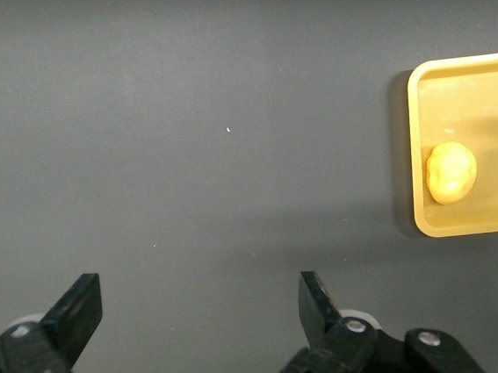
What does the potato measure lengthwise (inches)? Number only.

3.5

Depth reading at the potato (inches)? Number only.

18.6

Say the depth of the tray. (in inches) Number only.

20.3

